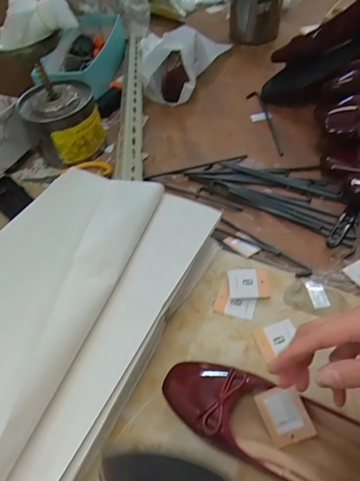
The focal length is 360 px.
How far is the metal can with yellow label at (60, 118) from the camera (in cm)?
68.1
